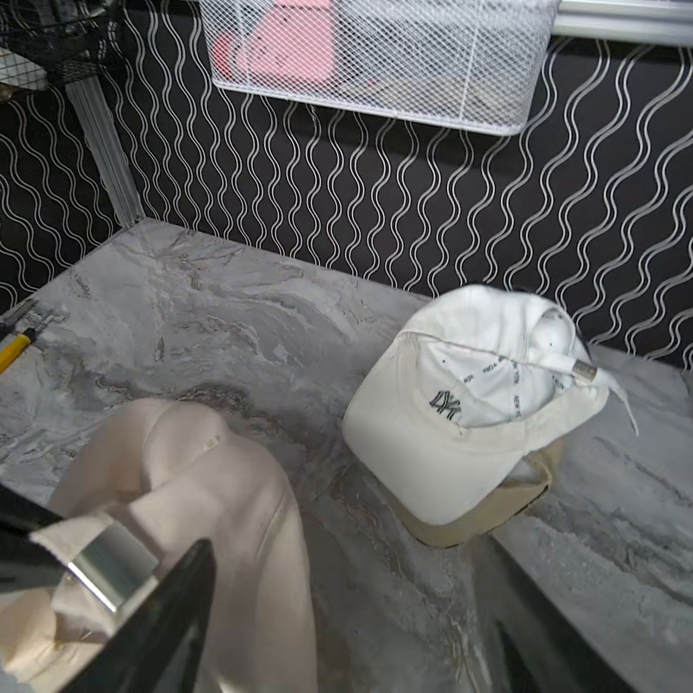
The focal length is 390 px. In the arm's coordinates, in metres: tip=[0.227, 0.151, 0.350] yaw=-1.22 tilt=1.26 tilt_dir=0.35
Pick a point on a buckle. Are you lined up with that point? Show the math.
Buckle: pixel (111, 570)
Spot straight below the gripper: below the picture
Error right in the picture: about -0.073 m
Error up in the picture: about 0.004 m
Picture right, in the arm's axes = (cos(yaw), sin(yaw)) = (cos(-1.22), sin(-1.22)) = (0.344, -0.939)
Picture up, in the arm's axes = (-sin(yaw), cos(yaw)) = (0.939, 0.344)
Move = error right * picture right + error up * picture up = -0.073 * (0.344, -0.939) + 0.004 * (0.939, 0.344) = (-0.021, 0.070) m
Goal = tip + move = (0.227, 0.151) + (-0.021, 0.070) = (0.206, 0.221) m
Distance to move = sqrt((-0.021)^2 + 0.070^2) = 0.073 m
Lined up (within 0.02 m)? 0.073 >= 0.02, so no
